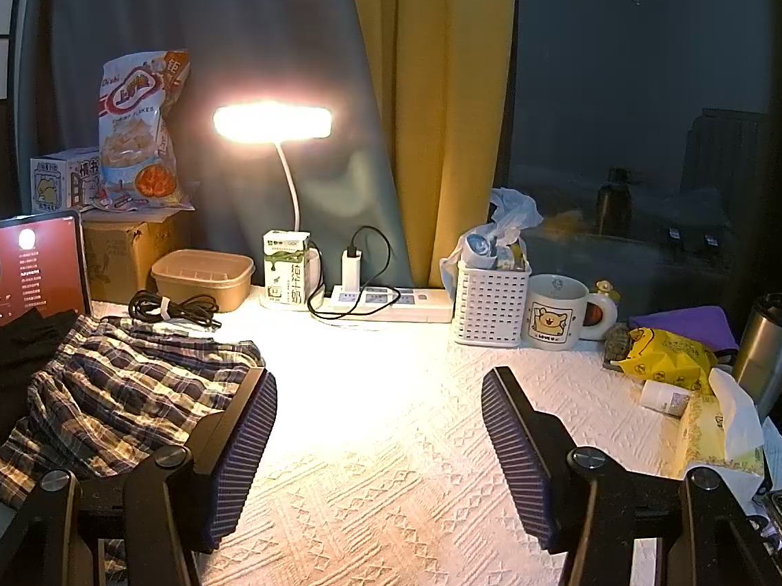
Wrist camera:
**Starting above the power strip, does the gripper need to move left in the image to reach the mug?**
no

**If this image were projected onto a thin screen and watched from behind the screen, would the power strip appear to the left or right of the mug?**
right

